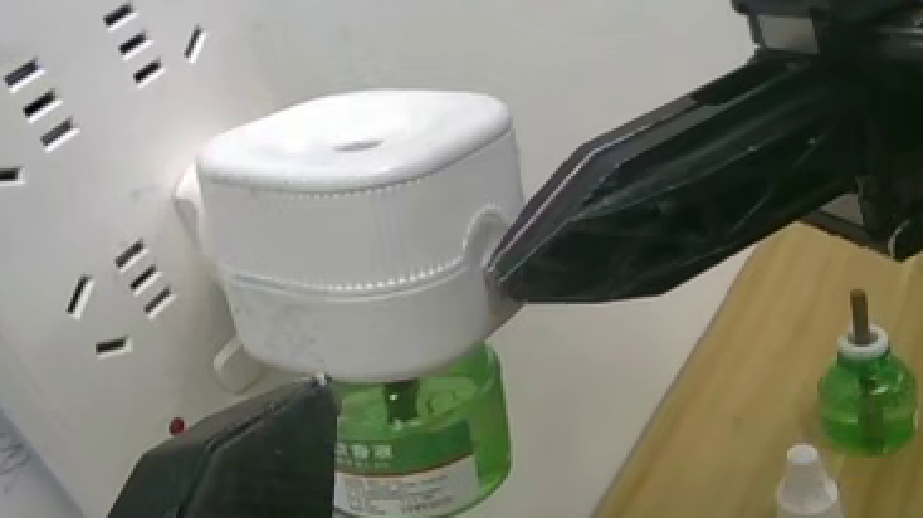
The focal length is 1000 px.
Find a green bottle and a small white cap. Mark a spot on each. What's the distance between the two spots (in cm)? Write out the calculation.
Green bottle: pixel (871, 391), depth ≈ 48.4 cm
Small white cap: pixel (808, 496), depth ≈ 45.1 cm
Gap in the image plane ≈ 5.9 cm
Depth gap = 48.4 − 45.1 = 3.3 cm
Total distance = √(gap in the image plane² + depth gap²) = √(5.9² + 3.3²) = 6.8 cm
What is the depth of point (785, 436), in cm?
50.8
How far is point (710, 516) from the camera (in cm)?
46.6
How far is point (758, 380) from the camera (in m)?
0.545
